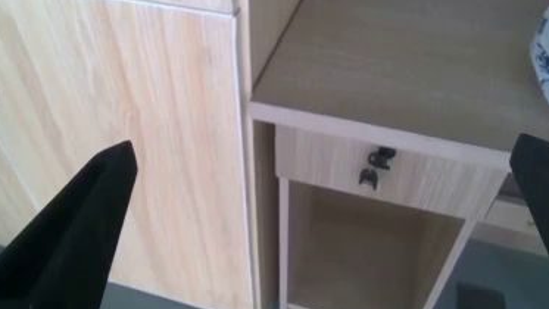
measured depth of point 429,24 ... 0.698 meters
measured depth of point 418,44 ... 0.666 meters
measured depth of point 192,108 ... 0.623 meters
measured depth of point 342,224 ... 1.128 meters
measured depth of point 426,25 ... 0.695 meters
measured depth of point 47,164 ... 0.815 meters
